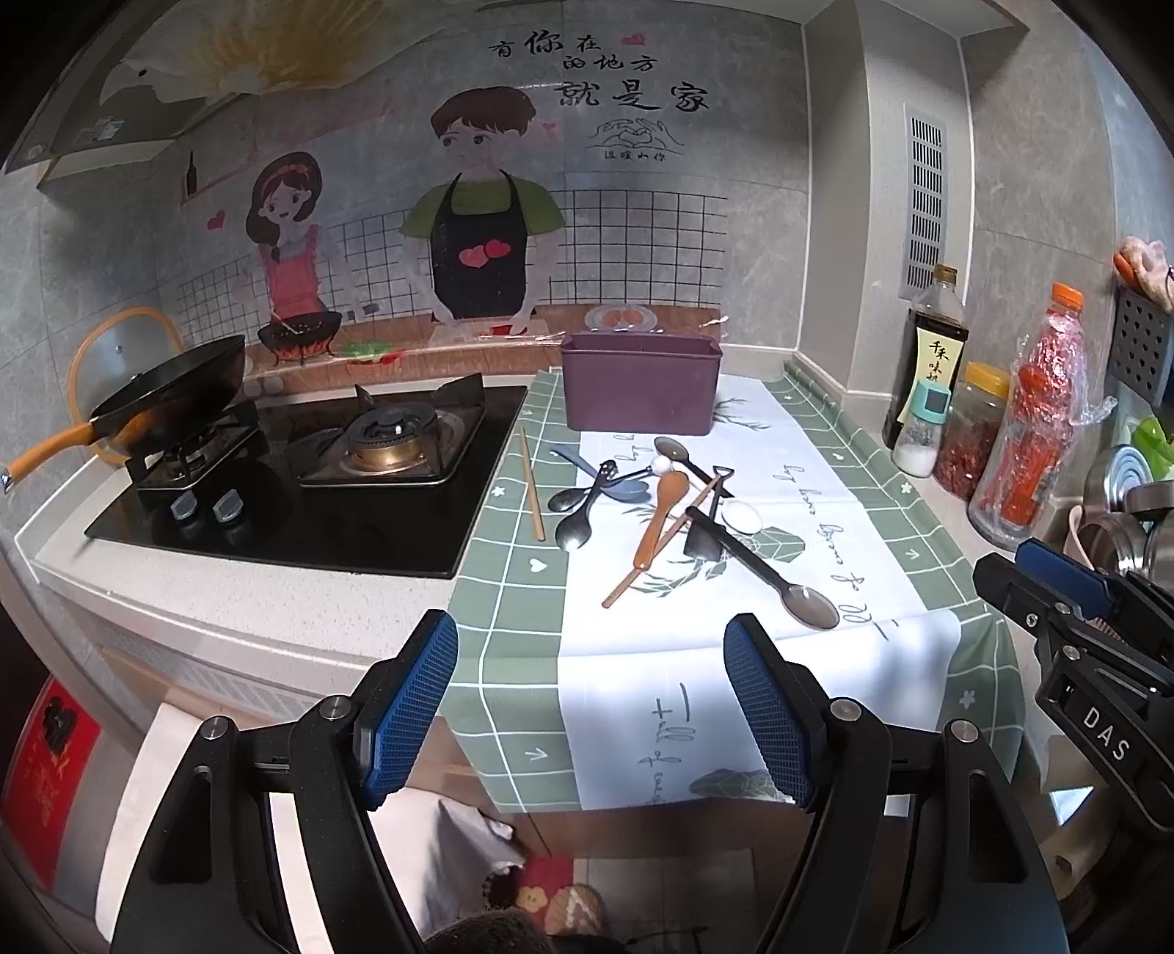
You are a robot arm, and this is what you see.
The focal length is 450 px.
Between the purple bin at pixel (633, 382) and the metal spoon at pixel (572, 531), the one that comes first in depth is the metal spoon.
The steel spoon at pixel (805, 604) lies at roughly 30.3 centimetres from the camera.
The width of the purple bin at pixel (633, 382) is 18.0 centimetres.
